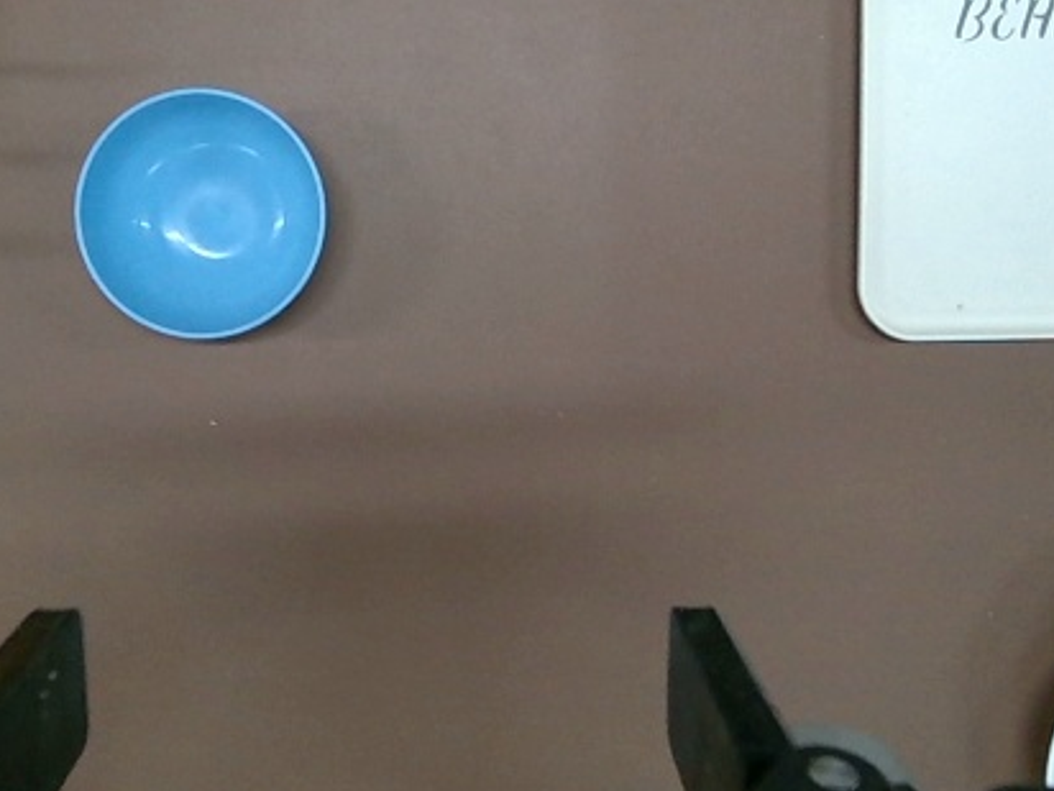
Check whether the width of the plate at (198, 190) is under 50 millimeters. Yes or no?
No.
